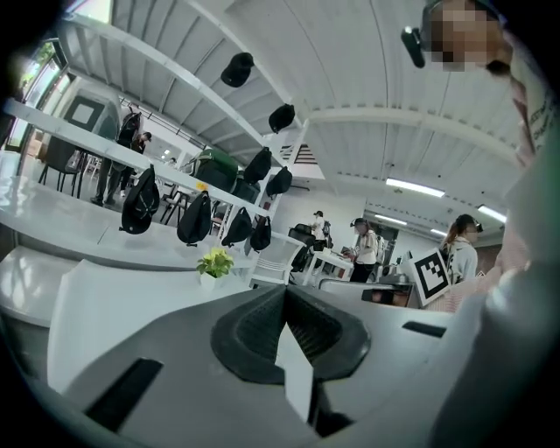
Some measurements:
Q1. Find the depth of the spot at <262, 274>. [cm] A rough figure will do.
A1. It's roughly 122 cm from the lens.

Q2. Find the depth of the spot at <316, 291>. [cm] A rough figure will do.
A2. It's roughly 10 cm from the lens.

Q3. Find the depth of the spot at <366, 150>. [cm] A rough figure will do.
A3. It's roughly 216 cm from the lens.

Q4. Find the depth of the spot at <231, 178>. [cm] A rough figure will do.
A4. It's roughly 84 cm from the lens.

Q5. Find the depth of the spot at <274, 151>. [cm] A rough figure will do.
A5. It's roughly 89 cm from the lens.

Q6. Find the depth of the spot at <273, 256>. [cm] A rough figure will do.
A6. It's roughly 124 cm from the lens.

